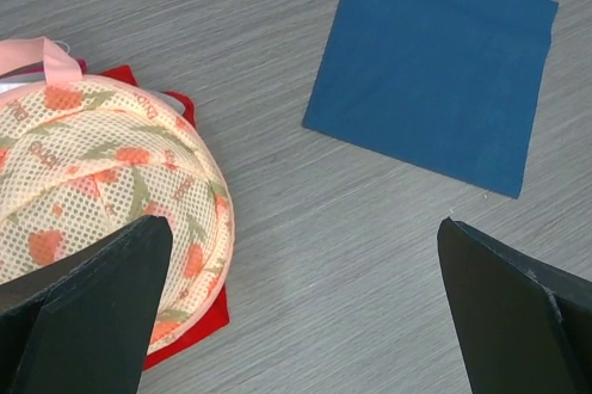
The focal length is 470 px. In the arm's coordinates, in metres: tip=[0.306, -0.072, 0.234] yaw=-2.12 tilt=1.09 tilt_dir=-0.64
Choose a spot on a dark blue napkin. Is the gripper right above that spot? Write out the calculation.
Dark blue napkin: at (427, 81)
Going straight down, the gripper lands at: (260, 251)
Offset right in the picture ~ 0.144 m
Offset up in the picture ~ 0.147 m
Picture right, in the arm's axes = (cos(yaw), sin(yaw)) = (cos(-2.12), sin(-2.12)) = (-0.522, -0.853)
Picture up, in the arm's axes = (-sin(yaw), cos(yaw)) = (0.853, -0.522)
Move = offset right * picture right + offset up * picture up = 0.144 * (-0.522, -0.853) + 0.147 * (0.853, -0.522) = (0.050, -0.200) m
Goal = tip + move = (0.306, -0.072) + (0.050, -0.200) = (0.356, -0.272) m
Distance to move = sqrt(0.050**2 + (-0.200)**2) = 0.206 m
Lined up (within 0.02 m)? 0.206 >= 0.02, so no
